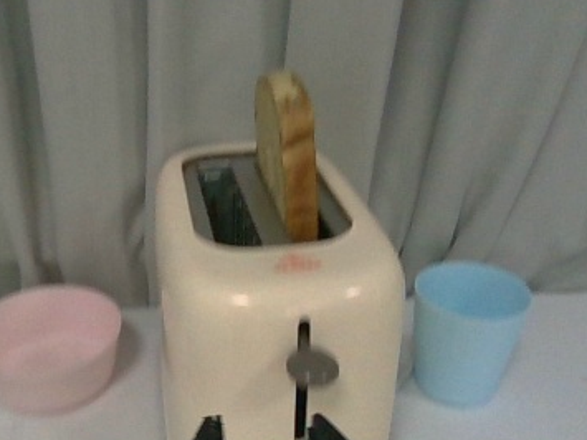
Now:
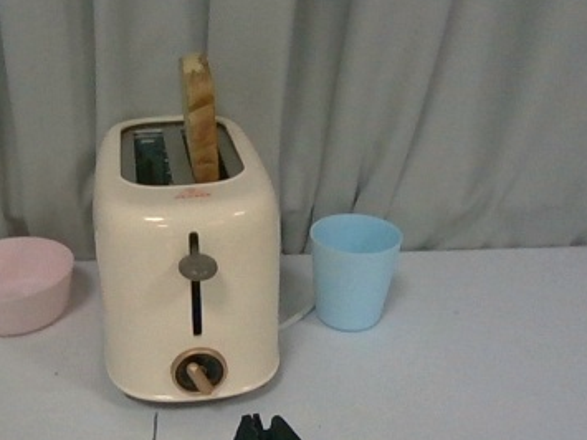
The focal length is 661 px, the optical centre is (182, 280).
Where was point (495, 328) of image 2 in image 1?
out of view
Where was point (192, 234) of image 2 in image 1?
[303, 322]
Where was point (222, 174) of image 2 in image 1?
[322, 230]
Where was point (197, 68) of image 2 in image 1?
[292, 94]
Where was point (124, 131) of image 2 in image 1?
[186, 165]
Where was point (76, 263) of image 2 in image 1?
[123, 317]
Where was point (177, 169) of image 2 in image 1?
[259, 217]
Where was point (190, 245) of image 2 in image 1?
[299, 337]
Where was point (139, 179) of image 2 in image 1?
[215, 233]
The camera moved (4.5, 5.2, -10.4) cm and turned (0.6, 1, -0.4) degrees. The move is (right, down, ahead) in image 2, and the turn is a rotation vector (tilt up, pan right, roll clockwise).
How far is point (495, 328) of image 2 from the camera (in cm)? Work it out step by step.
In image 1: out of view, so can't triangulate
Depth ≈ 57.8 cm
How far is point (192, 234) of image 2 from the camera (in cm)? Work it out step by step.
In image 1: (303, 322)
Lens distortion: small
With the camera's turn undone = (303, 322) rotated by (-0.6, -1, 0.4) degrees = (291, 330)
Shift in x = 291 - 192 = 99 px
Pixels from centre = 291 - 182 = 109 px
Depth = (focal length * move right - pixels from centre * move ahead) / shift = (661 * 4.5 - 109 * (-10.4)) / 99 = (2974.5 - (-1133.6)) / 99 = 4108.1 / 99 = 41.5 cm
